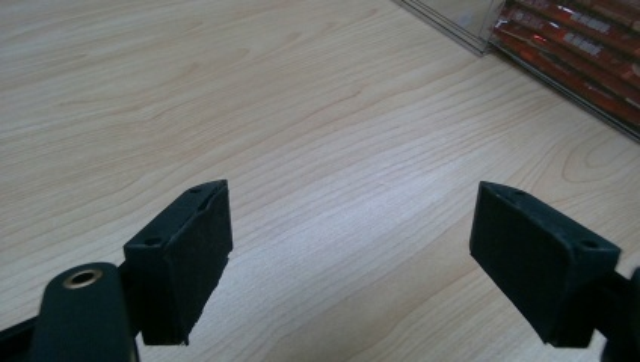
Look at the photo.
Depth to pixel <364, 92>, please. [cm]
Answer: 24 centimeters
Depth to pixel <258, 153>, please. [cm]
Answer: 20 centimeters
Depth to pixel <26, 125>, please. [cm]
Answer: 22 centimeters
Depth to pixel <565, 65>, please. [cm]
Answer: 23 centimeters
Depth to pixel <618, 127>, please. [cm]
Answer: 22 centimeters
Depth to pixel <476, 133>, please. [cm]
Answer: 22 centimeters
